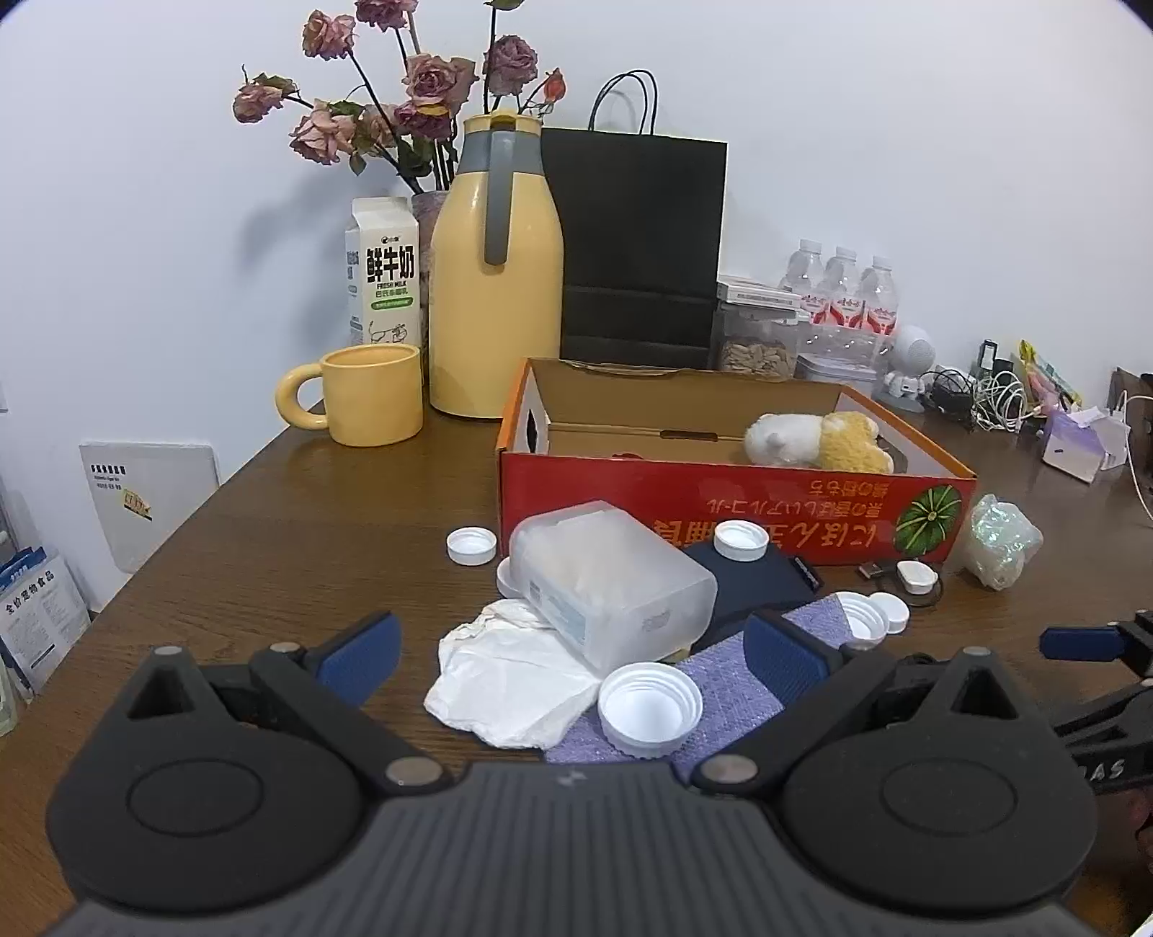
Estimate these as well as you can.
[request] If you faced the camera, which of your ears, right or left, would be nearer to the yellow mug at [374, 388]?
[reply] Right
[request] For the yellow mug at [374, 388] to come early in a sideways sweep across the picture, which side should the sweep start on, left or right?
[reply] Left
